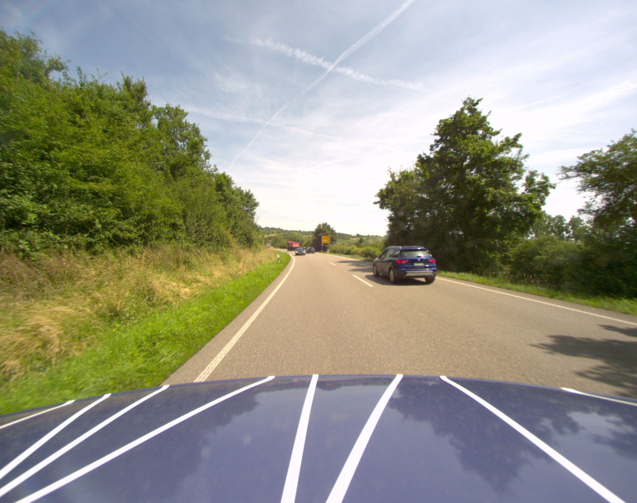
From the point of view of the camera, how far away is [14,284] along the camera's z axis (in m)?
5.44

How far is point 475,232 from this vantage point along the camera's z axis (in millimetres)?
13751

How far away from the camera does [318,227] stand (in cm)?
7124

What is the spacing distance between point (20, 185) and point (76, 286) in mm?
2993

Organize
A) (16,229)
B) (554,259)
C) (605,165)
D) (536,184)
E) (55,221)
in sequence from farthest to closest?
1. (554,259)
2. (536,184)
3. (605,165)
4. (55,221)
5. (16,229)

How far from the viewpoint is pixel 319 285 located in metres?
10.9

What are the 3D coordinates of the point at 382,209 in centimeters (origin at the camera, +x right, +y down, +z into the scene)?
(649, -423, 2539)

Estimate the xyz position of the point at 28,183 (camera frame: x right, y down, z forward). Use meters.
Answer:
(-7.56, -1.76, 6.39)

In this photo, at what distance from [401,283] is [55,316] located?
9271mm

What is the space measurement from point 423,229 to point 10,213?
70.2ft

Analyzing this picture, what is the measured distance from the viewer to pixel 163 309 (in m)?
6.71

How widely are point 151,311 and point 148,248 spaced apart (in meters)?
5.55

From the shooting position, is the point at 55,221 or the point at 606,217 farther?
the point at 606,217

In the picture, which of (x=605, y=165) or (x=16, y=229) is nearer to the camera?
(x=16, y=229)

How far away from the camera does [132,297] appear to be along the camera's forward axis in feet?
20.4

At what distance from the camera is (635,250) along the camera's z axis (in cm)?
780

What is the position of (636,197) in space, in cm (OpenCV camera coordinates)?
(1041, -176, 826)

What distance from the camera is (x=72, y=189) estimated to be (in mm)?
7206

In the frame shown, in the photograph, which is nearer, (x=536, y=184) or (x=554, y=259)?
(x=536, y=184)

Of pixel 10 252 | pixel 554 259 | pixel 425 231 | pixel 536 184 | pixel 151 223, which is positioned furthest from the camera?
pixel 554 259

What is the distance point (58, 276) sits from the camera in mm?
6298

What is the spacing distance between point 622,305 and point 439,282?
518 centimetres

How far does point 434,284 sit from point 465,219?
9.43 m
